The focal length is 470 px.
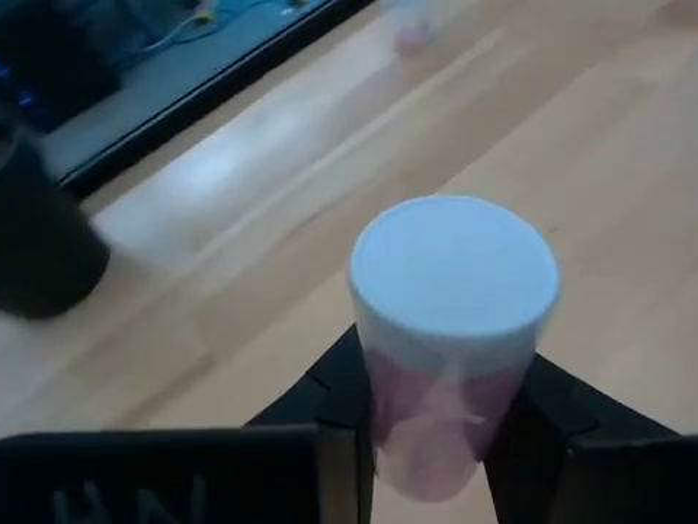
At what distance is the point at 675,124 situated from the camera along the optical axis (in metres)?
0.27

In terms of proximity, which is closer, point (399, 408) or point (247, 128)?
point (399, 408)

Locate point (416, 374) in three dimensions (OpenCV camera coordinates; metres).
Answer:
(0.009, 0.015, 0.061)

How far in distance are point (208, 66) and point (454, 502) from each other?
44.4 cm

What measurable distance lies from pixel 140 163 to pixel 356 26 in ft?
0.78

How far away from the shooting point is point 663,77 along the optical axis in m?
0.29

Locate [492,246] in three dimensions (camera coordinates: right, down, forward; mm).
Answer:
(19, -2, 62)

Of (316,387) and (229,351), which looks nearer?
(316,387)

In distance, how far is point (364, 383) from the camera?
0.246 ft

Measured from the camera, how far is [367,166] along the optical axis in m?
0.33

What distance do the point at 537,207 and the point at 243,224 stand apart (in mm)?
196

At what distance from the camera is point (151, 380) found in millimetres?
283

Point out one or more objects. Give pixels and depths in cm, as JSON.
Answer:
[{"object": "white cap", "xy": [452, 328], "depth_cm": 5.4}]

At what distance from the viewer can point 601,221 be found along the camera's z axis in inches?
9.62

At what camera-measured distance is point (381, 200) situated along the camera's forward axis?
307 millimetres

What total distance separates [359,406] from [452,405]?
0.52 inches

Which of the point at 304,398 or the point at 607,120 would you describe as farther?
the point at 607,120

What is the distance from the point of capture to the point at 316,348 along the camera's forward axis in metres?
0.26
